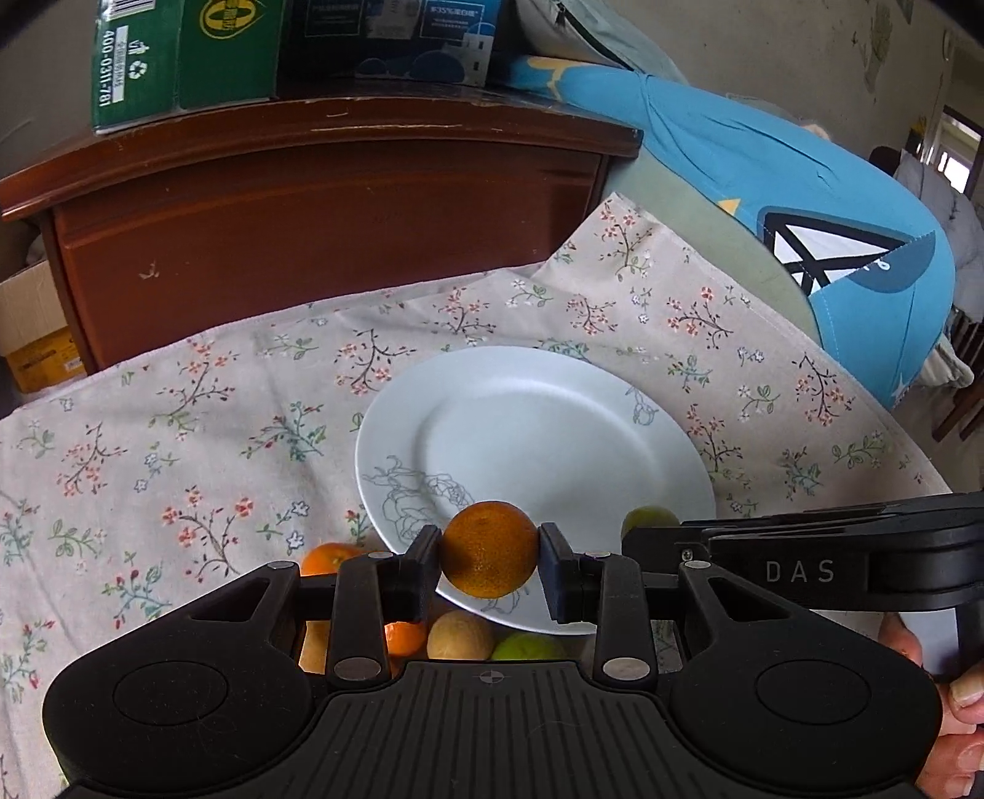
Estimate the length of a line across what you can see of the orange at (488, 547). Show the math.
Real size ~ 3.1 cm
Opposite edges: (488, 501), (488, 598)
Apparent size = 598 - 501 = 97 px
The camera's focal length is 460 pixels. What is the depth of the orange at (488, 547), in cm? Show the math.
Depth = focal length * real size / apparent size = 460 * 3.1 / 97 = 14.7 cm
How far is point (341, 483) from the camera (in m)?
0.234
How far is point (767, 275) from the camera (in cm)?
28.8
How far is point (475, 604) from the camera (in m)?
0.181
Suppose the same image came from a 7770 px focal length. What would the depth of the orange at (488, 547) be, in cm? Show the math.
Depth = focal length * real size / apparent size = 7770 * 3.1 / 97 = 248.3 cm
